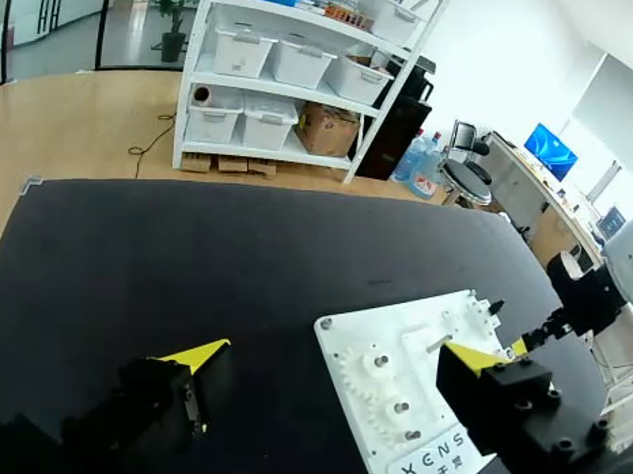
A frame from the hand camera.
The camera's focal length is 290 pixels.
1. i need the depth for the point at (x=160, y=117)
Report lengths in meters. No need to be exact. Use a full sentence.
The point at (x=160, y=117) sits 1.60 m from the camera.
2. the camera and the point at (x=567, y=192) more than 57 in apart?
yes
